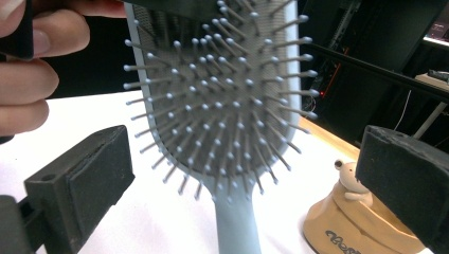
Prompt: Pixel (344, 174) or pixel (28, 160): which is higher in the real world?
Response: Pixel (344, 174)

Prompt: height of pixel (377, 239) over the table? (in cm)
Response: 6.2cm

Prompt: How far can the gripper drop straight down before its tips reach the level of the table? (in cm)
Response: 14.1cm

